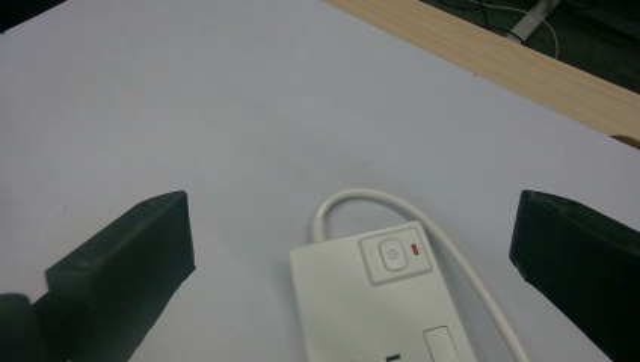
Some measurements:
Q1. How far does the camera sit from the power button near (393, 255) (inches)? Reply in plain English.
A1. 7.5 in from the camera.

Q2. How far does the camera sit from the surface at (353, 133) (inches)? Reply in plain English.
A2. 10.5 in from the camera.

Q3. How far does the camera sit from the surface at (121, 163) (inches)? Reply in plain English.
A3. 10.0 in from the camera.

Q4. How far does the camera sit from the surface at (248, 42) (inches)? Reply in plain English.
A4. 12.6 in from the camera.

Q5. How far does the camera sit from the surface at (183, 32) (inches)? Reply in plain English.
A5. 12.9 in from the camera.

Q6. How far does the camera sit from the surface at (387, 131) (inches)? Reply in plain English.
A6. 10.5 in from the camera.

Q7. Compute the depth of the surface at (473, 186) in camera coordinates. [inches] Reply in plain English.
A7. That's 9.5 in.

